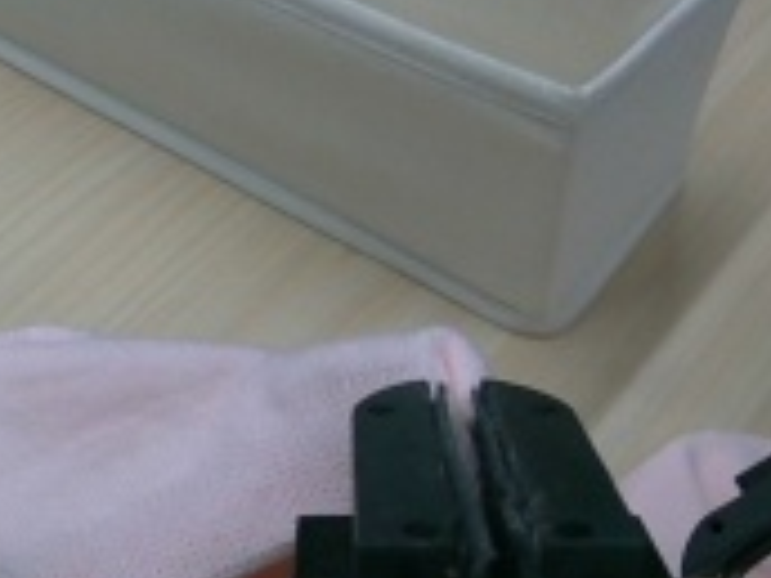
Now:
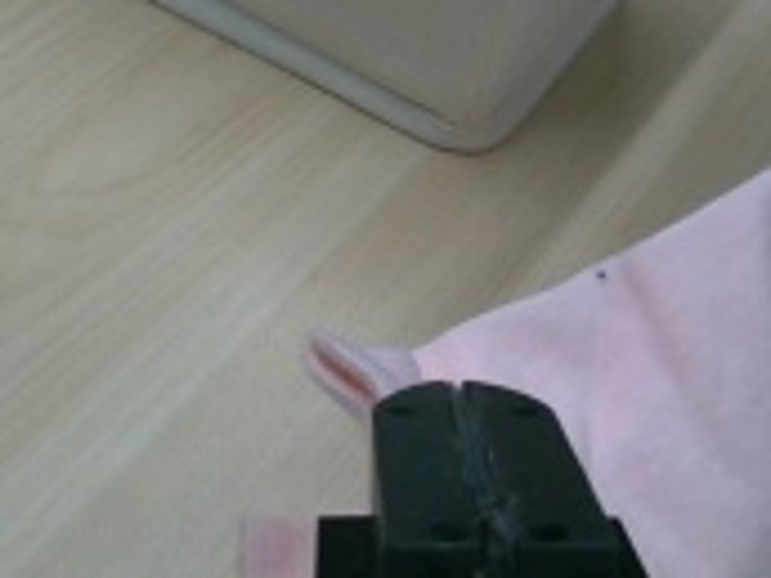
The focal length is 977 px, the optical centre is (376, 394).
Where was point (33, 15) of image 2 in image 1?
[209, 233]
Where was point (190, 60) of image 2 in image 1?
[326, 264]
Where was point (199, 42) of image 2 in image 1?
[333, 249]
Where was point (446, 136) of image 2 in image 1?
[523, 324]
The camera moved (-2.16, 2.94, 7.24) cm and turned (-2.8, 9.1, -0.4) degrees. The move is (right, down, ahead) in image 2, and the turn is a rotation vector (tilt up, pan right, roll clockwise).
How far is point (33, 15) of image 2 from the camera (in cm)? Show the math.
Same point in image 1: (209, 233)
Lens distortion: small
With the camera's turn undone = (209, 233) rotated by (2.8, -9.1, 0.4) degrees = (42, 174)
Shift in y = 174 - 15 = 159 px
Pixels from centre = 174 - 394 = -220 px
Depth = (focal length × move down - pixels from centre × move ahead) / shift = (977 × 2.94 - (-220) × 7.24) / 159 = (2872.38 - (-1592.8)) / 159 = 4465.18 / 159 = 28.1 cm
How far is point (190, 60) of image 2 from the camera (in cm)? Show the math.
Same point in image 1: (326, 264)
Lens distortion: small
With the camera's turn undone = (326, 264) rotated by (2.8, -9.1, 0.4) degrees = (168, 211)
Shift in y = 211 - 60 = 151 px
Pixels from centre = 211 - 394 = -183 px
Depth = (focal length × move down - pixels from centre × move ahead) / shift = (977 × 2.94 - (-183) × 7.24) / 151 = (2872.38 - (-1324.92)) / 151 = 4197.3 / 151 = 27.8 cm
